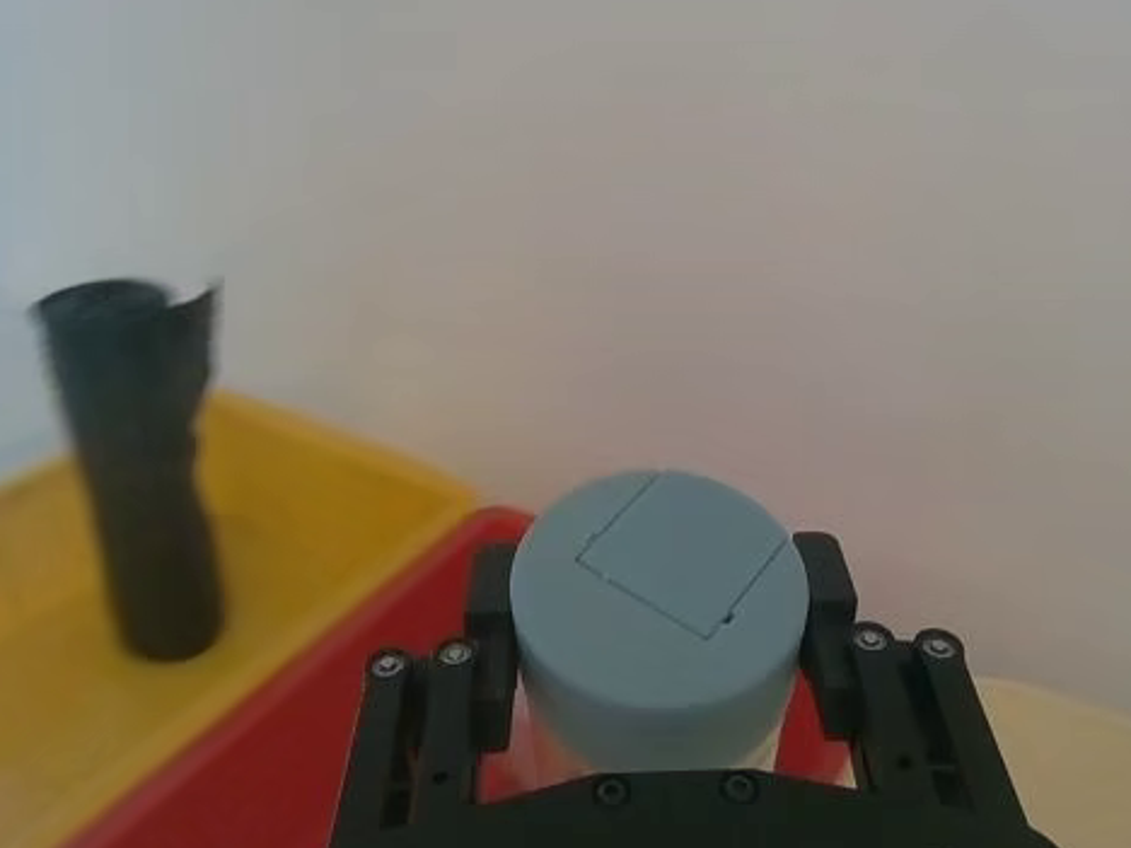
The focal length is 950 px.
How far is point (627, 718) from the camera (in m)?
0.14
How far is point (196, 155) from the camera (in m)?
0.56
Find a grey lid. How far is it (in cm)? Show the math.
Pixel: (646, 612)
Edge pixels: (516, 623), (806, 619)
Size in pixels = √((806 - 516)² + (623 - 619)²) = 290 px
Real size ≈ 4.6 cm
Distance = focal length · real size / size in pixels = 950 · 4.6 / 290 = 15.1 cm
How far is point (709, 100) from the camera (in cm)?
36.5
